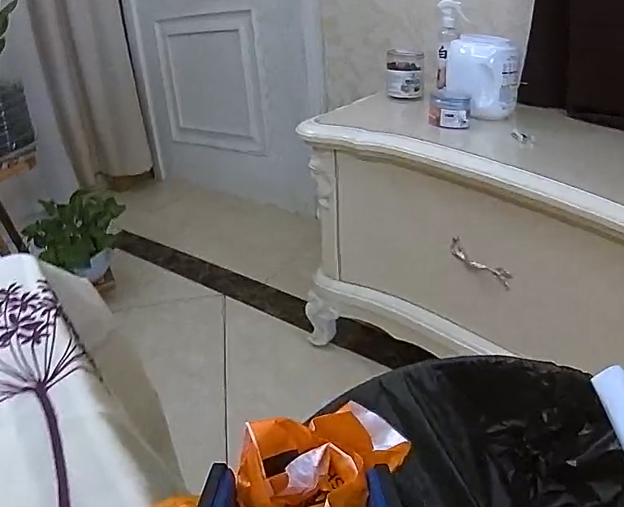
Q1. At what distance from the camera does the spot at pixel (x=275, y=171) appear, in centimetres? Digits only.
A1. 176.3

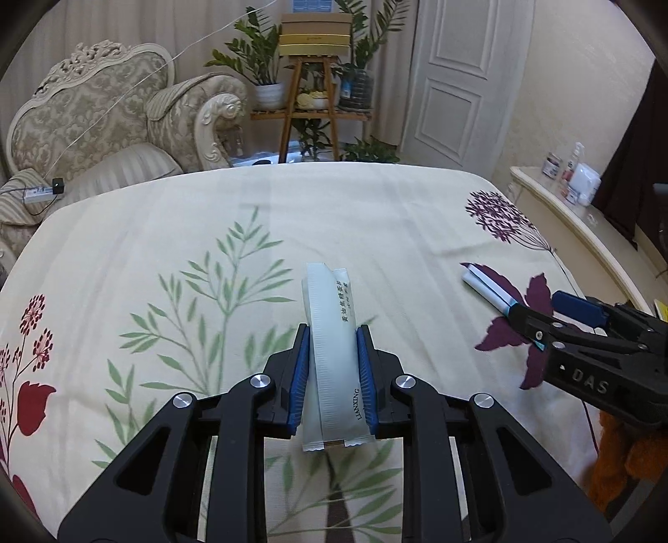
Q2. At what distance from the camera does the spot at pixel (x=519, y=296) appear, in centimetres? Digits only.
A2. 18.0

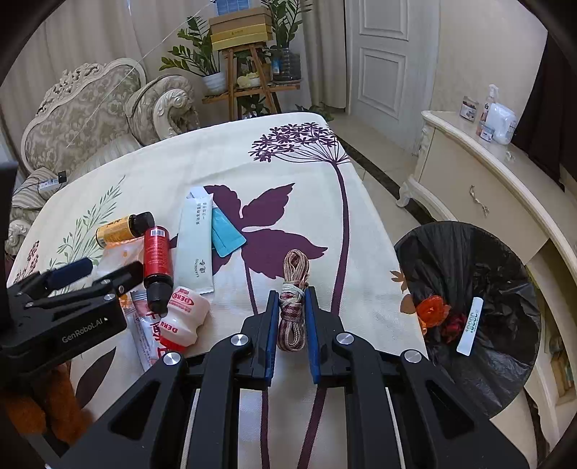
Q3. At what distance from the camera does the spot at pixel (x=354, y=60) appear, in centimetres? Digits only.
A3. 137.3

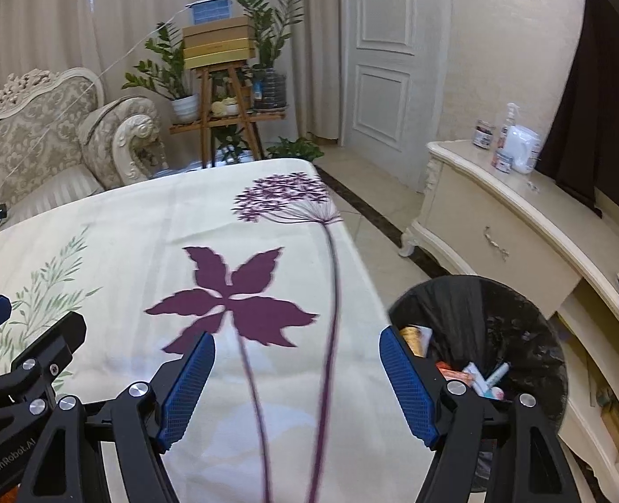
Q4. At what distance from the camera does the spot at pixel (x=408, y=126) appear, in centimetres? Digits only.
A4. 148.2

